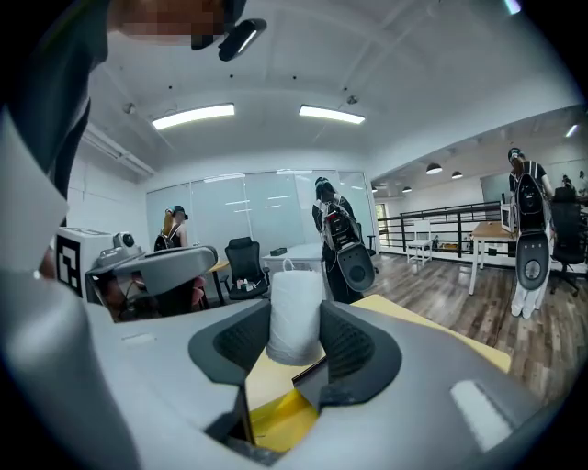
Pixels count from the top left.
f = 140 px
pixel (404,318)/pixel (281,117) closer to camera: pixel (404,318)
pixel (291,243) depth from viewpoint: 2.74 meters
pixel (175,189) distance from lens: 2.07 meters
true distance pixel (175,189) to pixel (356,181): 4.11 meters
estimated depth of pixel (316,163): 2.99 meters
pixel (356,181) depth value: 3.37 meters
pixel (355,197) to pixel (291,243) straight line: 2.00 meters
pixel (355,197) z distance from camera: 3.31 meters
